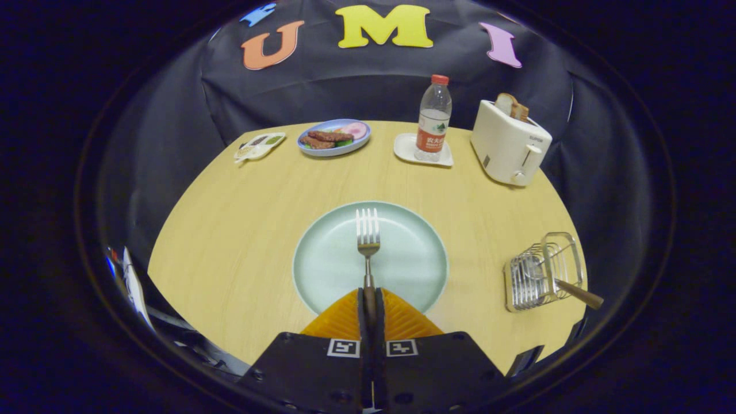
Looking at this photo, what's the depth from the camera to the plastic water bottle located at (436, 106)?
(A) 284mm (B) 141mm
A
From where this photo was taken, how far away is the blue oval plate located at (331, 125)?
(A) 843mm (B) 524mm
B
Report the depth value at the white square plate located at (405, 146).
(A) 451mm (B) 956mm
A
